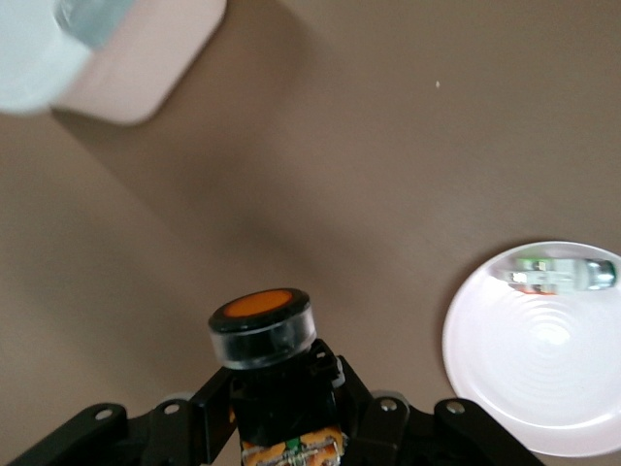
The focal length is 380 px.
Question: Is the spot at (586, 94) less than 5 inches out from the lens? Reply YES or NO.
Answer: NO

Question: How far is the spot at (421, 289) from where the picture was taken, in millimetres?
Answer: Approx. 358 millimetres

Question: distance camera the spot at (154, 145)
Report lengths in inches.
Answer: Approx. 16.2 inches

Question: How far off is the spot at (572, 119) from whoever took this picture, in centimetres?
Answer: Approx. 33.2 centimetres

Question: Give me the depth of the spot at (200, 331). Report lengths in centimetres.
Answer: Approx. 40.2 centimetres

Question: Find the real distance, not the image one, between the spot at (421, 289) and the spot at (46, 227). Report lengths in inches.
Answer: Approx. 17.0 inches

